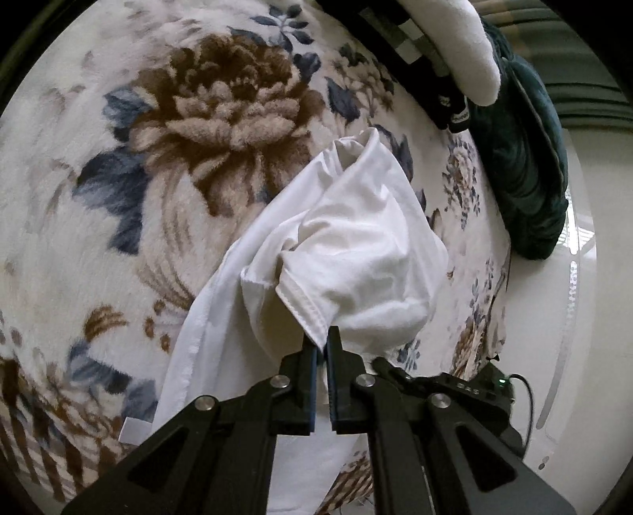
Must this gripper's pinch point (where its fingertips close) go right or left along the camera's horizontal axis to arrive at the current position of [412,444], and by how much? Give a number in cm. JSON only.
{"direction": "right", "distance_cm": 2.4}

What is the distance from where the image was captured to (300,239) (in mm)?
145

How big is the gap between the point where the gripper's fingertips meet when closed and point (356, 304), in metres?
0.03

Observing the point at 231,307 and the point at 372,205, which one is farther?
the point at 372,205

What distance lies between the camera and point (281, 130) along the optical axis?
150mm

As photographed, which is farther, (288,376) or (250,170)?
(250,170)

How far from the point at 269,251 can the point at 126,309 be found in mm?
92

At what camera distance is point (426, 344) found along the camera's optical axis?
1.022 ft

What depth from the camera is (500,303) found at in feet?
1.94

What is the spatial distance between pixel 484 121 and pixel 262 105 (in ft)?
1.69

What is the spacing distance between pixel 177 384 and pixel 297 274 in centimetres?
10.1

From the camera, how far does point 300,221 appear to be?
152 mm

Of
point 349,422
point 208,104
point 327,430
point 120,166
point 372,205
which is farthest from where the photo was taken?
point 327,430

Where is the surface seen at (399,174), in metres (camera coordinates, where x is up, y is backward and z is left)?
(0.079, -0.185, -0.068)

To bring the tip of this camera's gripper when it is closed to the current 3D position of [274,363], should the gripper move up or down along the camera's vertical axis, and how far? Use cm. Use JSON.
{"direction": "down", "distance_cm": 2.8}

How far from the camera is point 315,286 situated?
4.70 inches

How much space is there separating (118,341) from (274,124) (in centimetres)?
17.0

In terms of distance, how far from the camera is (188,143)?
114 millimetres

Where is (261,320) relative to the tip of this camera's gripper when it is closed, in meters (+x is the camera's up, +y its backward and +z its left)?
(0.005, -0.007, 0.033)

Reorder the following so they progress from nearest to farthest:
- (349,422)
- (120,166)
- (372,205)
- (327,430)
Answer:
(349,422), (120,166), (372,205), (327,430)

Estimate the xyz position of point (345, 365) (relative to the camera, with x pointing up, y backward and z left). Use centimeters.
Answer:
(-3.8, -9.0, -1.1)

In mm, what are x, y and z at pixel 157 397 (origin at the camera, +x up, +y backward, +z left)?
(-80, -111, 100)

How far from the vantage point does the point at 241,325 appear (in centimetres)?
14.1

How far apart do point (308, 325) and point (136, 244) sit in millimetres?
101

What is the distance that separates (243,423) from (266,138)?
0.16m

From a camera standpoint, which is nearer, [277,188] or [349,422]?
[349,422]

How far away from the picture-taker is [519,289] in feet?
2.39
